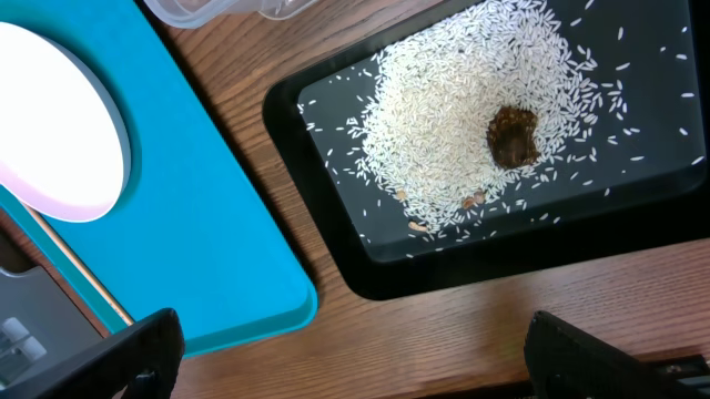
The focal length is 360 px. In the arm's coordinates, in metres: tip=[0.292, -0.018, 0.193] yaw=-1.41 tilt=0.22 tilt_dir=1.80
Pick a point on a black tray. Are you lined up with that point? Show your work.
Black tray: pixel (647, 216)
Where the gripper would land: (411, 134)
Offset right in the image ≈ 0.169 m
Offset up in the image ≈ -0.048 m
Image right, in the arm's axes = (cos(yaw), sin(yaw)) = (cos(-1.41), sin(-1.41)) = (0.160, -0.987)
Image up, in the arm's axes = (-sin(yaw), cos(yaw)) = (0.987, 0.160)
Move = offset right · image right + offset up · image up = 0.169 · (0.160, -0.987) + (-0.048) · (0.987, 0.160) = (-0.020, -0.174) m
New position = tip + move = (0.292, -0.018) + (-0.020, -0.174) = (0.272, -0.192) m
Length of the move = √((-0.020)² + (-0.174)²) = 0.175 m
Lined up (within 0.02 m)? 0.175 ≥ 0.02, so no
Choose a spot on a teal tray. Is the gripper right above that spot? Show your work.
Teal tray: pixel (185, 251)
Where the gripper would land: (411, 134)
Offset right in the image ≈ -0.227 m
Offset up in the image ≈ -0.143 m
Image right, in the arm's axes = (cos(yaw), sin(yaw)) = (cos(-1.41), sin(-1.41)) = (0.160, -0.987)
Image up, in the arm's axes = (-sin(yaw), cos(yaw)) = (0.987, 0.160)
Move = offset right · image right + offset up · image up = -0.227 · (0.160, -0.987) + (-0.143) · (0.987, 0.160) = (-0.177, 0.201) m
New position = tip + move = (0.292, -0.018) + (-0.177, 0.201) = (0.115, 0.183) m
Length of the move = √((-0.177)² + 0.201²) = 0.268 m
Lined up (within 0.02 m)? 0.268 ≥ 0.02, so no
